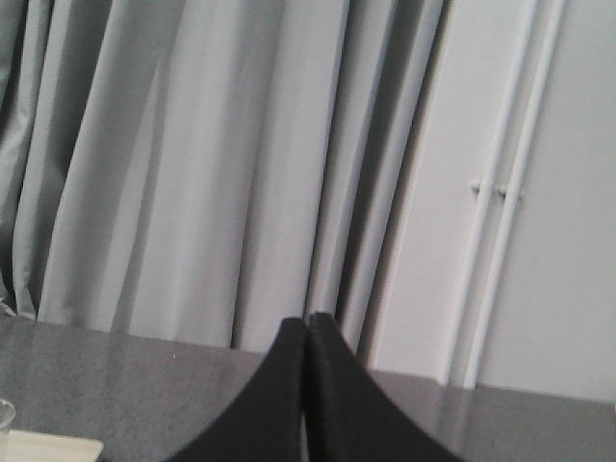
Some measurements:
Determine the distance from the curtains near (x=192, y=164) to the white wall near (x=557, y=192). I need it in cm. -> Somewhere around 60.6 cm.
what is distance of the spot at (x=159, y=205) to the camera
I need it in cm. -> Depth: 76.7 cm.
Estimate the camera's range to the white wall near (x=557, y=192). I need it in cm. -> Looks like 79.9 cm.
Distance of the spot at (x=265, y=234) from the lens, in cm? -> Looks like 77.6 cm.
